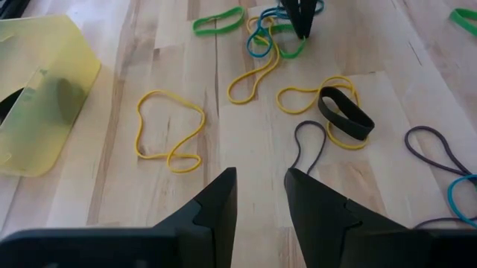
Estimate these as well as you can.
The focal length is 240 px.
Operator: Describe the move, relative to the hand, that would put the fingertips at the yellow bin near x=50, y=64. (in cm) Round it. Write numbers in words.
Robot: Twenty-one centimetres left; four centimetres up; seventeen centimetres forward
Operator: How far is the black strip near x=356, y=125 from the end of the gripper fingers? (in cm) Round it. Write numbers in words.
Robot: Thirteen centimetres
